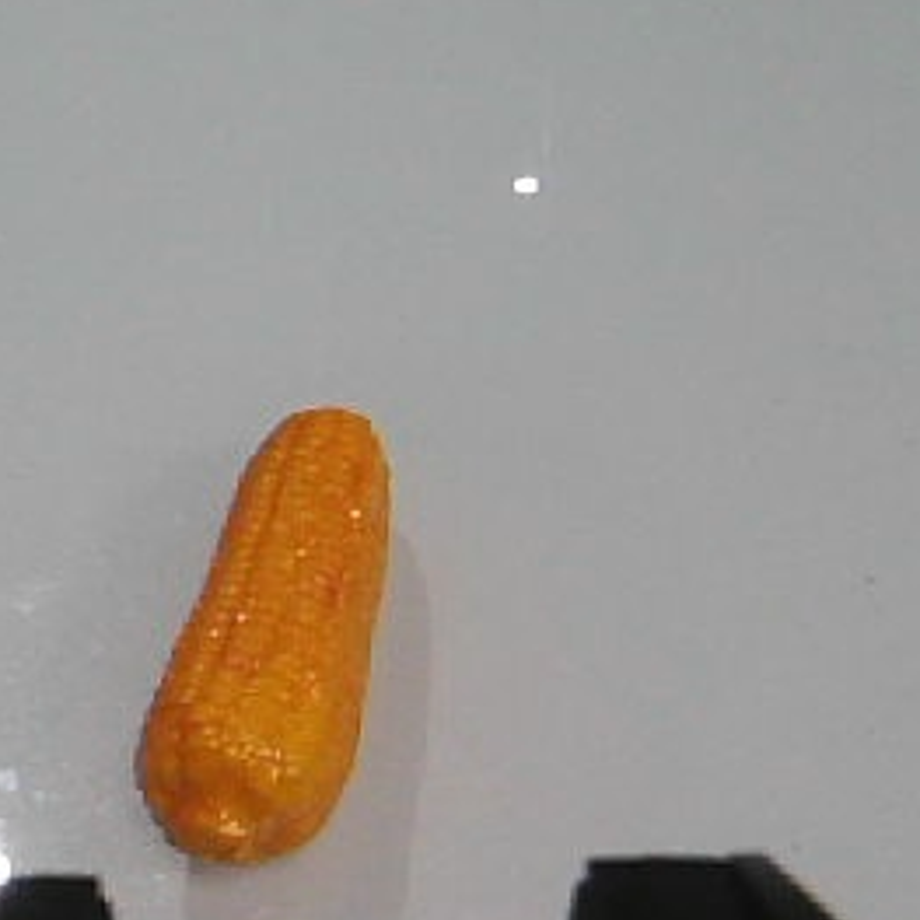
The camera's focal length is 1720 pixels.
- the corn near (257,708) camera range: 37.1 centimetres
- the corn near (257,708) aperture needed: 4.2 centimetres
